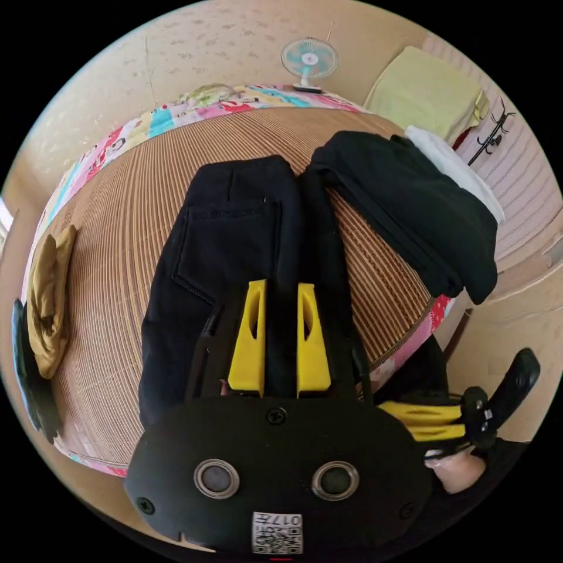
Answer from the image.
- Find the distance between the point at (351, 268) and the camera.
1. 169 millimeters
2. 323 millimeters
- 1
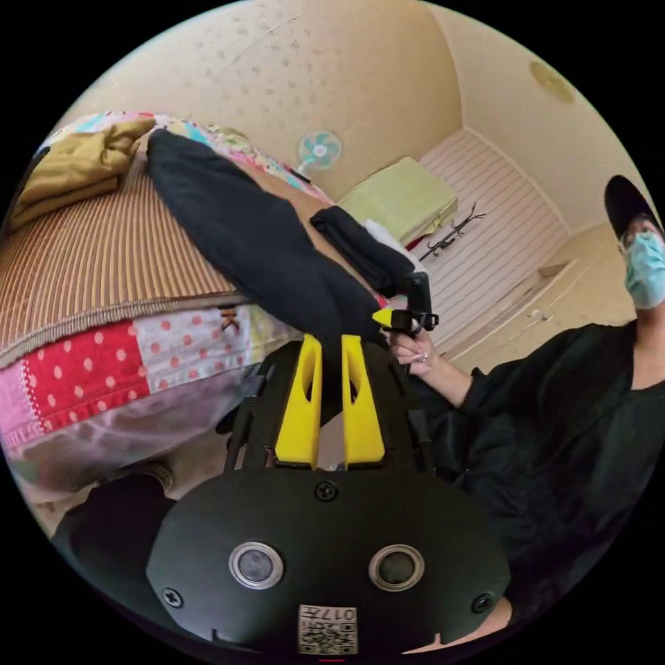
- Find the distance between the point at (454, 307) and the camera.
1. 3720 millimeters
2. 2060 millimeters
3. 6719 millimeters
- 2
